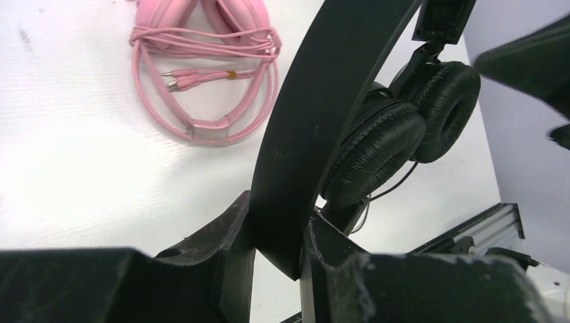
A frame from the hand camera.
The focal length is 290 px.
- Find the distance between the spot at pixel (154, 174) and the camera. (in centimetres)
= 36.3
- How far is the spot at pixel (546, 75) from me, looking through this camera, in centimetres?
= 22.5
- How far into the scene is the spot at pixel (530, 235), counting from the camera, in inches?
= 28.3
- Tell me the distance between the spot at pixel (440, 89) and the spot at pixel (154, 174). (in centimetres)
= 32.8
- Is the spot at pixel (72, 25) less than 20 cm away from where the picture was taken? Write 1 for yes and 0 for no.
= 0
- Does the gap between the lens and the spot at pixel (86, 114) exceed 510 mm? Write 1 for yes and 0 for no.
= 0
